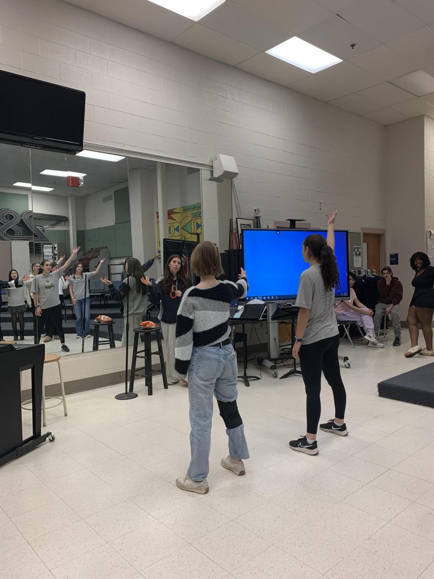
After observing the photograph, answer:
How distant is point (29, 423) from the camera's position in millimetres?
3580

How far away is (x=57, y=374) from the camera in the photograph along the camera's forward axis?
431cm

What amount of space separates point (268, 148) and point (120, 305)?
3.28m

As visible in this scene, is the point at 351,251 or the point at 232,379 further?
the point at 351,251

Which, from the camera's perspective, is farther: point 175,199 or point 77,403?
point 175,199

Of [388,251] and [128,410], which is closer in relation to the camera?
[128,410]

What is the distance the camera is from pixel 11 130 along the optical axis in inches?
141

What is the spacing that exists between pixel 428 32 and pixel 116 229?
448cm

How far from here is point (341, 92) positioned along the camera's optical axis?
6.94 m

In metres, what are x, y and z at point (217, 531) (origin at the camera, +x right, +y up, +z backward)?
(0.00, -1.16, -2.05)

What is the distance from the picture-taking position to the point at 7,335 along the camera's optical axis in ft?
13.1

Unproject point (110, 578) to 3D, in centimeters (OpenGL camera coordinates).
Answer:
(-43, -118, -175)

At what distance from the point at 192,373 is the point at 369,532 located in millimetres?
1136

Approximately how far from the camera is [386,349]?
639 cm

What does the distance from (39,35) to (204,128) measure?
211 cm

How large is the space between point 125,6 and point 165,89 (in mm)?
924

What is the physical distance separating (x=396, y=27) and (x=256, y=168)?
7.69ft

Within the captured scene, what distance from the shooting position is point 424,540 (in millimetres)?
1938

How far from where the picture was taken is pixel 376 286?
738cm

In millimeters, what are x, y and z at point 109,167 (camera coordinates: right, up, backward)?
(-1157, 1318, -4617)

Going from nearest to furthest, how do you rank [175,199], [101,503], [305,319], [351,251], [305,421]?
[101,503] → [305,319] → [305,421] → [175,199] → [351,251]

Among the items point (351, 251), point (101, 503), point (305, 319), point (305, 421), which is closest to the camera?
point (101, 503)

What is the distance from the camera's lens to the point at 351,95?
708 centimetres
